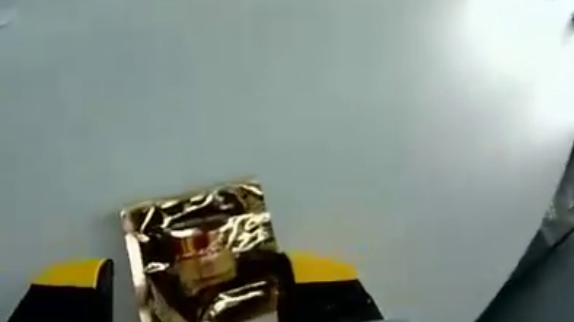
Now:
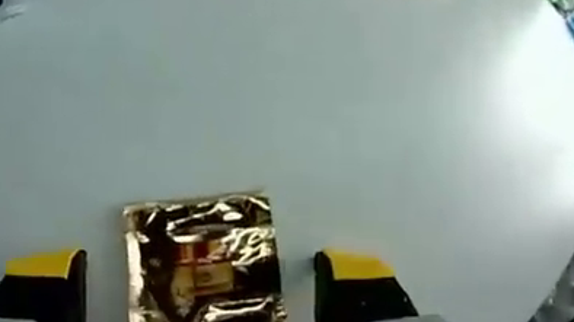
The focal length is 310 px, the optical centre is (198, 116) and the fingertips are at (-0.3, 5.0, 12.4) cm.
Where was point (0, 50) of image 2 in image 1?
out of view
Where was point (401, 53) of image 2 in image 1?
[372, 9]
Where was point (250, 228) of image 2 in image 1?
[245, 214]
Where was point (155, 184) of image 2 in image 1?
[149, 180]
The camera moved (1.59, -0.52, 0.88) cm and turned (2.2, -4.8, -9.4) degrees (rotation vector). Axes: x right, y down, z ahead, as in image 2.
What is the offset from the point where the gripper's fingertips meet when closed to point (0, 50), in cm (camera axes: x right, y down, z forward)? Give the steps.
In image 1: out of view, so can't triangulate
Depth by eye: about 18.2 cm
Right of the camera: about -13.9 cm
Down from the camera: about -4.7 cm
From the fingertips = (right, down, depth) - fingertips = (-13.9, -4.7, 18.2) - (-0.3, 5.0, 12.4) = (-13.6, -9.7, 5.8) cm
Would the fingertips close on that exact spot? no
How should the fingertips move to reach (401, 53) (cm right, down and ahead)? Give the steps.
In image 1: (372, 9)
Lens distortion: too large to triangulate
Depth by eye: about 18.0 cm
Right of the camera: about 14.3 cm
Down from the camera: about -4.5 cm
From the fingertips = (right, down, depth) - fingertips = (14.3, -4.5, 18.0) - (-0.3, 5.0, 12.4) = (14.6, -9.5, 5.6) cm
Would the fingertips close on that exact spot? no
